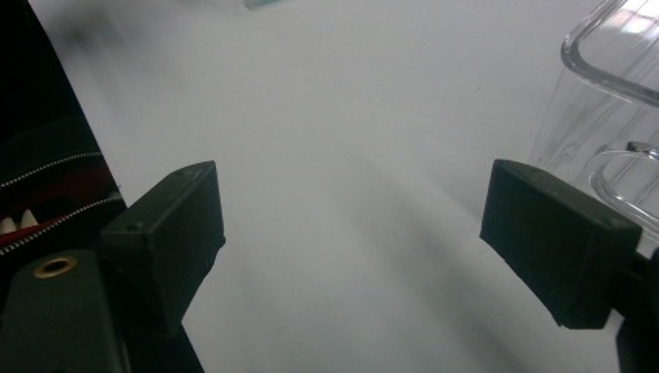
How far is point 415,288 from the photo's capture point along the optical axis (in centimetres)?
13.7

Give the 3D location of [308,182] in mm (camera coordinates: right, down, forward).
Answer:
(-11, -2, 176)

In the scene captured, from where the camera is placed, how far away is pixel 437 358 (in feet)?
0.407

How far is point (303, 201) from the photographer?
0.172 metres

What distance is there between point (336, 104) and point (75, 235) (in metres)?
0.193

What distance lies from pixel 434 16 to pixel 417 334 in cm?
17.6

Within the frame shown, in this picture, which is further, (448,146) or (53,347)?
(448,146)

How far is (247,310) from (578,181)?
15.2cm

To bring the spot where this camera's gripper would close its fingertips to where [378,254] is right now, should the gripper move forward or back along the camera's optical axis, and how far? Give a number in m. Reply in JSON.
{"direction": "forward", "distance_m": 0.036}

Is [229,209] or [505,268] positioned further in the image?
[229,209]

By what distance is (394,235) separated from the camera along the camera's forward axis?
0.150 m

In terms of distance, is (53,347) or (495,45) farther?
(495,45)

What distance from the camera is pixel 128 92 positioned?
10.39 inches

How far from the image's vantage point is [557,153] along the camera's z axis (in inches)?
5.61

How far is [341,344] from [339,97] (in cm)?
12.9

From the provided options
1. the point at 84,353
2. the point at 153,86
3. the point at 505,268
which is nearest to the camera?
the point at 84,353

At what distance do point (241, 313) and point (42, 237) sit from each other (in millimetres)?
158

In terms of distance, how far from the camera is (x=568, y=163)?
0.456 ft

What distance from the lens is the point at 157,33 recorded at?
0.290m

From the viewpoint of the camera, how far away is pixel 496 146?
0.153 meters

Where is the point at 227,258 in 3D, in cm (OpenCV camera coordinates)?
(-5.1, 3.7, 17.1)

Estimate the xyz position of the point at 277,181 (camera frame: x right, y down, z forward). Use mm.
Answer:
(-28, -3, 183)

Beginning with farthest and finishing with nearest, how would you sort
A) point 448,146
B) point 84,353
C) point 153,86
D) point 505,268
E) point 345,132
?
point 153,86, point 345,132, point 448,146, point 505,268, point 84,353

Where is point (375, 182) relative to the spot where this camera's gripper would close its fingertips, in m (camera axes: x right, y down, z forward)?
(0.014, -0.008, 0.051)

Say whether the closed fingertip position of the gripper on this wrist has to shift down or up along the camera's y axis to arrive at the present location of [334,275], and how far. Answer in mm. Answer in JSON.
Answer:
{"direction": "down", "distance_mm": 33}

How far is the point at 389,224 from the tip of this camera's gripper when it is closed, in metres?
0.045

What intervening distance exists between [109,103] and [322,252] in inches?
8.83
